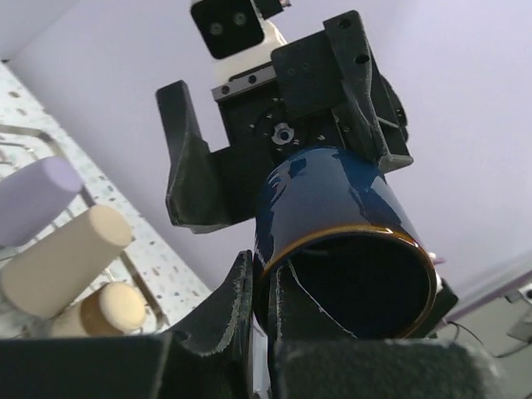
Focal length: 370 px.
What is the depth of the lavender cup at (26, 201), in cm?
42.4
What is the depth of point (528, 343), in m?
0.804
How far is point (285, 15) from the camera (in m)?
0.702
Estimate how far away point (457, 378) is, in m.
0.031
